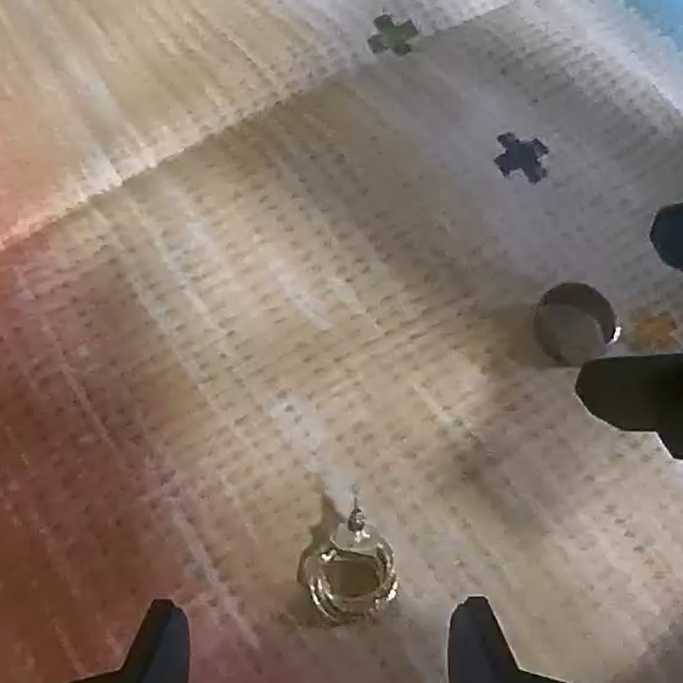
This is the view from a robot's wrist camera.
the dangling charm at column 348, row 571 est. width (cm): 1.9
